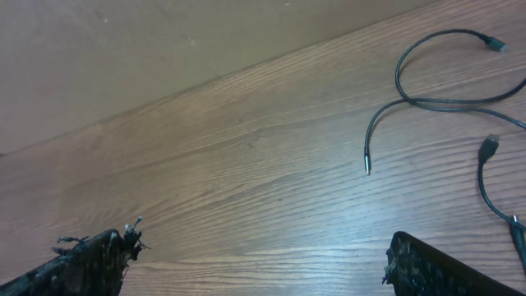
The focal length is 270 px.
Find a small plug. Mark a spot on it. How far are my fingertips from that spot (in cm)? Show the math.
Where the fingertips would meet: pixel (260, 244), depth ≈ 9.5 cm
Small plug: pixel (497, 45), depth ≈ 40.0 cm
Ahead = object depth − fingertip depth = 40.0 − 9.5 = 30.5 cm
Right of the fingertips ≈ 35.9 cm
Down from the fingertips ≈ -18.8 cm
Straight-line distance = √(ahead² + right² + down²) = √(30.5² + 35.9² + (-18.8)²) = 50.7 cm
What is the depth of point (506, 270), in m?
0.32
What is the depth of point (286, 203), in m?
0.45
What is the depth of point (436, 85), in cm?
42.3
